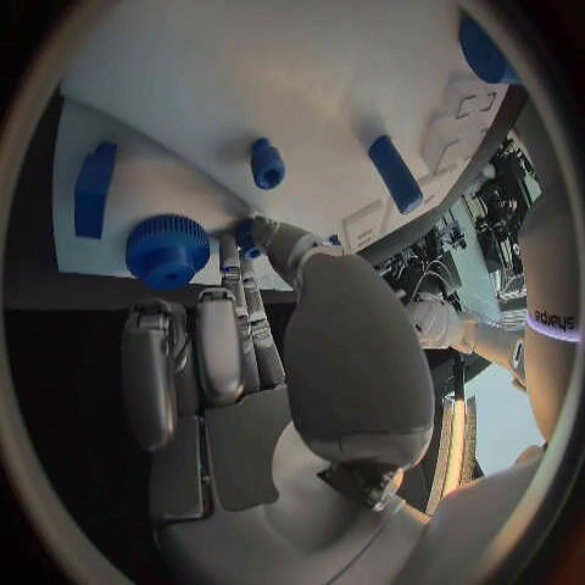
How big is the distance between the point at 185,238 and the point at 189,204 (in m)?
0.018

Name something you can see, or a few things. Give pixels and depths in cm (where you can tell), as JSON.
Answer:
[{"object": "board", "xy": [305, 85]}, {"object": "blue gear", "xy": [166, 250], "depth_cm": 8.4}, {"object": "blue block", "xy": [92, 188]}]

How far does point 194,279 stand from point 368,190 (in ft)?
0.622

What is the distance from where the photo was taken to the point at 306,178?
0.306 feet

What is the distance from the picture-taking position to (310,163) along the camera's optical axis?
8.3 cm

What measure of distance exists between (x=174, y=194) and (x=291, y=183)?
0.222ft

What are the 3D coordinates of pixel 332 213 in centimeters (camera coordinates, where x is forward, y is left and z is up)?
(15.3, -4.4, 6.2)

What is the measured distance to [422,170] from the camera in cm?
12.1

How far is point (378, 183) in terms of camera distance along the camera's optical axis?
4.82 inches

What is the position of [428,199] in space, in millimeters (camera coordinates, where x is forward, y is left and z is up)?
(184, -218, 116)

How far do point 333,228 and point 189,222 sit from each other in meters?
0.154

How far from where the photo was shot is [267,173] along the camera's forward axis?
64 millimetres

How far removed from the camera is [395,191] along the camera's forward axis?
0.239 feet

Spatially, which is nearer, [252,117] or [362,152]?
[252,117]

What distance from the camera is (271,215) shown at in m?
0.120

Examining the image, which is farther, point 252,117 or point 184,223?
point 184,223

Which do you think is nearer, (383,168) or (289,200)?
(383,168)

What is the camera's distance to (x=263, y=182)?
63 millimetres
